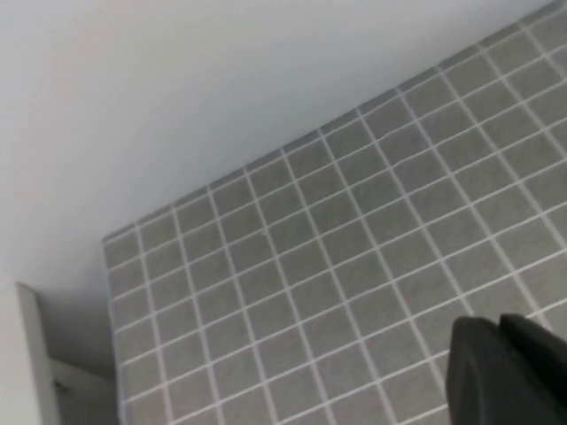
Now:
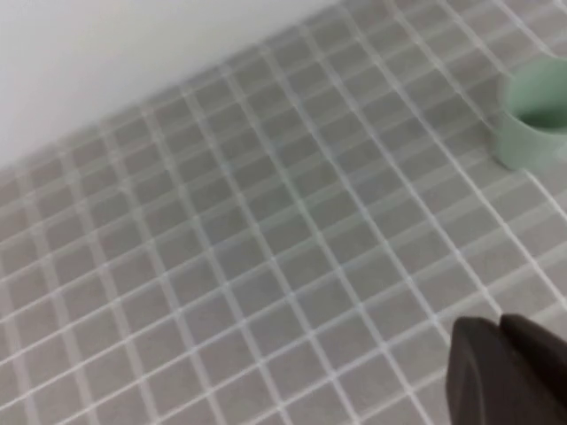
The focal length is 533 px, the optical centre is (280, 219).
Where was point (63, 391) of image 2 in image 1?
out of view
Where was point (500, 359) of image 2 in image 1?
on the gripper
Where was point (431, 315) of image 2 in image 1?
out of view
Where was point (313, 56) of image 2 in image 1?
[468, 124]
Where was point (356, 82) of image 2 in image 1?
[514, 153]
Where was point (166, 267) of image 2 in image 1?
[307, 322]
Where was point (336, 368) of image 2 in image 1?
out of view
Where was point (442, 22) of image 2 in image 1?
out of view
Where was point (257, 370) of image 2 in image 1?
out of view
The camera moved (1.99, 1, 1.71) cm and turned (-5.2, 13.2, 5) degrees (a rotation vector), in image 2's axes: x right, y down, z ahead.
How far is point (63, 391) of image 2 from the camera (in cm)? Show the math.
Same point in image 1: out of view, so can't triangulate
Depth ≈ 48.1 cm
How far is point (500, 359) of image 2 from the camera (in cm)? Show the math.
Same point in image 1: it moves with the camera, so can't triangulate
Depth ≈ 9.0 cm
